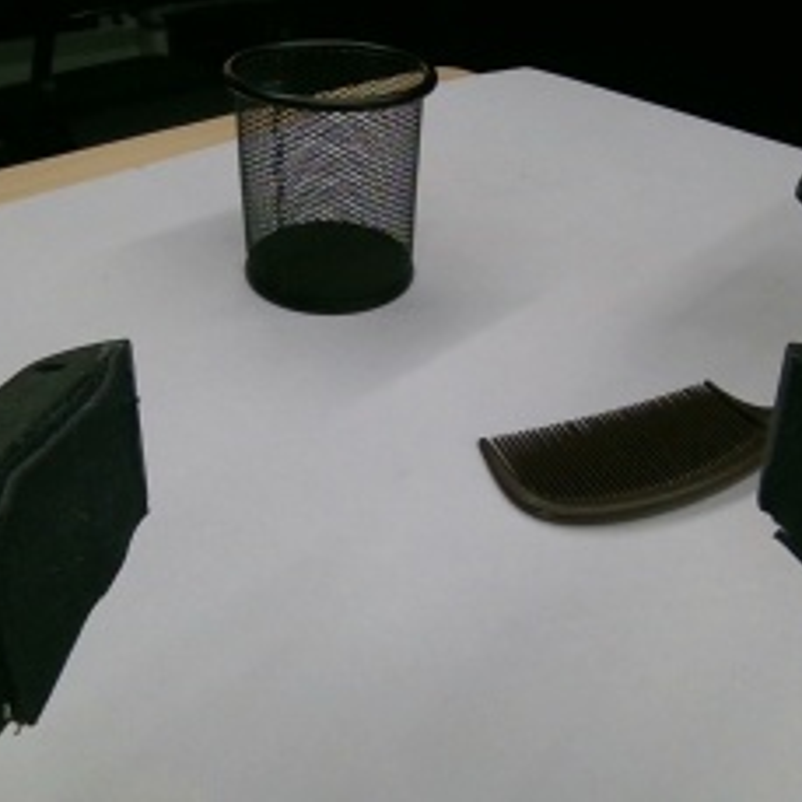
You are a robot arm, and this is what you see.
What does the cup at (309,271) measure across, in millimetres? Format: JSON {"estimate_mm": 74}
